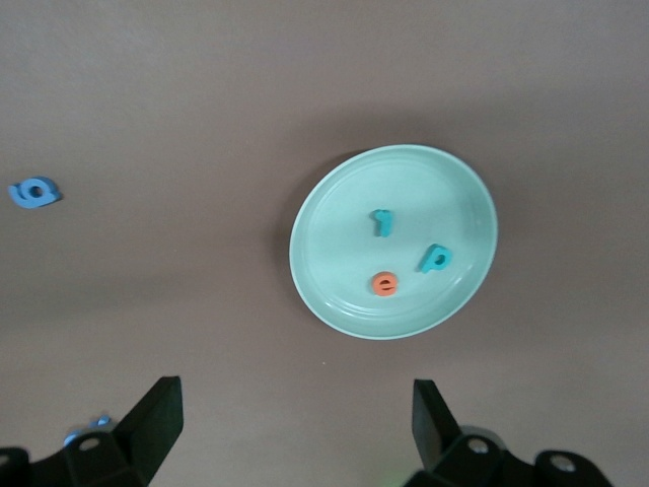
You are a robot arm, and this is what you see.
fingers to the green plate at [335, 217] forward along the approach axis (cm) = 21.2
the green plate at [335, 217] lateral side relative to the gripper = right
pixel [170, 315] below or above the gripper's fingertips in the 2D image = above
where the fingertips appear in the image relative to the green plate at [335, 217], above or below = below
